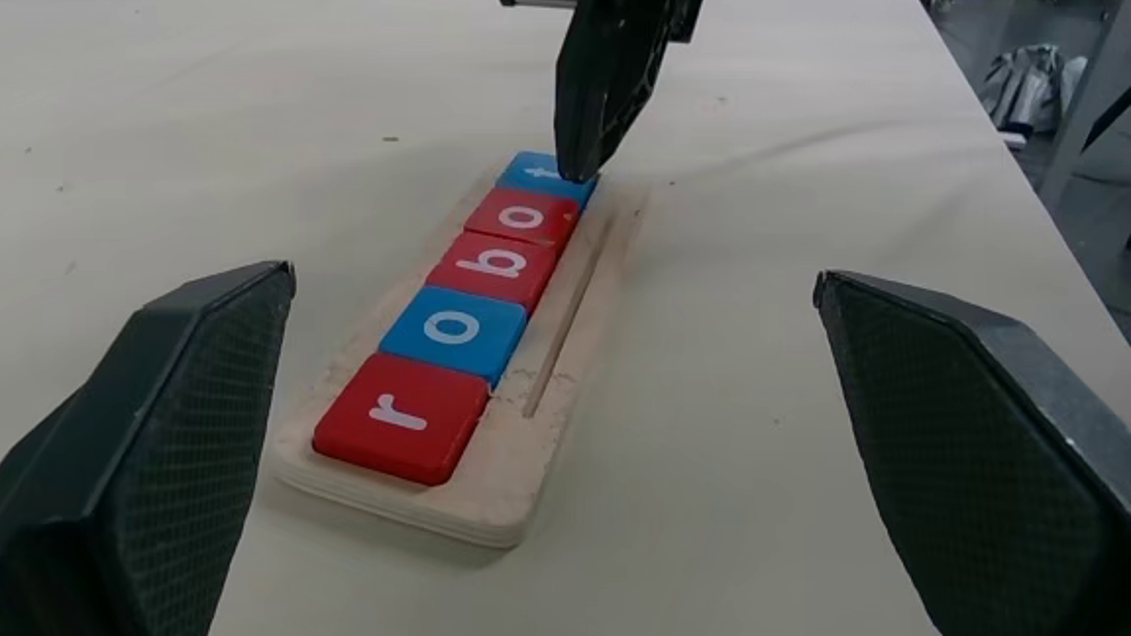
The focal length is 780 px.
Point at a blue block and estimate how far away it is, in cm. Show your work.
Pixel: (448, 328)
Edge pixels: (402, 314), (515, 347)
Size in pixels = sqrt((515 - 402)^2 + (347 - 314)^2) = 118 px
Physical size ≈ 3.5 cm
Depth = focal length * physical size / size in pixels = 780 * 3.5 / 118 = 23.1 cm
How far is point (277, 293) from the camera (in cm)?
9.7
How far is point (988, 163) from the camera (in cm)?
35.5
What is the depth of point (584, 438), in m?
0.205
